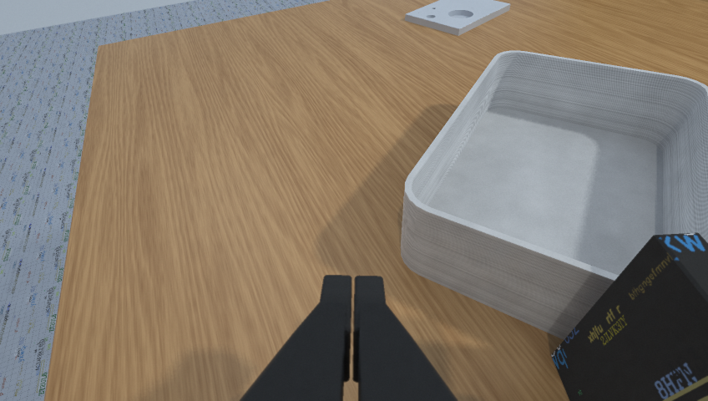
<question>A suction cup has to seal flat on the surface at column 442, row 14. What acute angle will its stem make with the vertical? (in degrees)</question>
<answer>0°</answer>
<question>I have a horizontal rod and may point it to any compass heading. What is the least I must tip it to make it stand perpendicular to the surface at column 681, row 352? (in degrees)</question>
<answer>0°</answer>
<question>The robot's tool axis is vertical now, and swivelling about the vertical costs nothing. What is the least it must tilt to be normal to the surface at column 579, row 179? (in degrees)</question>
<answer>0°</answer>
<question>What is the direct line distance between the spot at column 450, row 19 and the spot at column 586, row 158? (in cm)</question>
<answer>31 centimetres</answer>
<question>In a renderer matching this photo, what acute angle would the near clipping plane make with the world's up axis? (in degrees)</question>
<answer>45°</answer>
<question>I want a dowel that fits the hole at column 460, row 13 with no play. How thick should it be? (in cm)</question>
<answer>4 centimetres</answer>
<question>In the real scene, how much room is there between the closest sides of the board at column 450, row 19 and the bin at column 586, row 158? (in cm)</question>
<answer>19 centimetres</answer>
